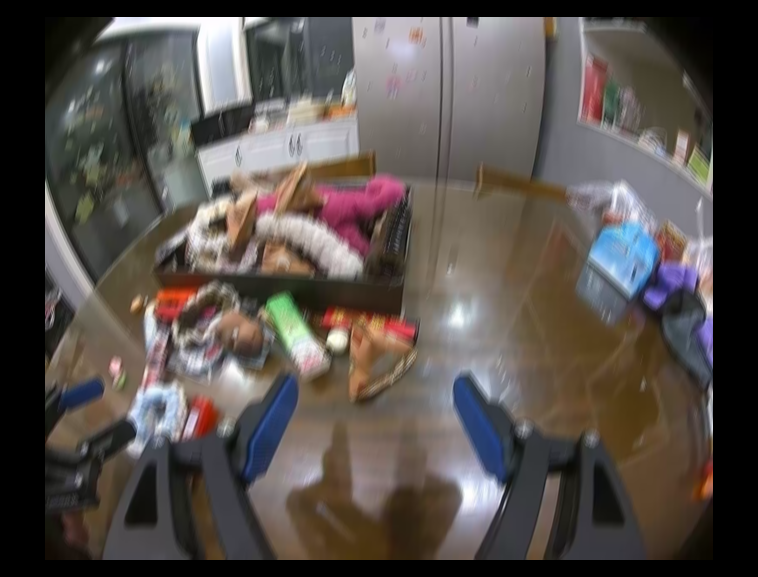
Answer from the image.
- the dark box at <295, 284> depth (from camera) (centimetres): 20.8
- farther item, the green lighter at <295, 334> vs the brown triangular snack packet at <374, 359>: green lighter
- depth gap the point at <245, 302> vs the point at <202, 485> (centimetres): 11.2
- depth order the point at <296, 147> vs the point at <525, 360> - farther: point at <296, 147>
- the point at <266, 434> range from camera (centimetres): 7.6
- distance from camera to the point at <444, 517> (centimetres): 11.3
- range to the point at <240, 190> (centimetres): 30.7
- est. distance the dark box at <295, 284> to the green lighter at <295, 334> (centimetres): 4.6
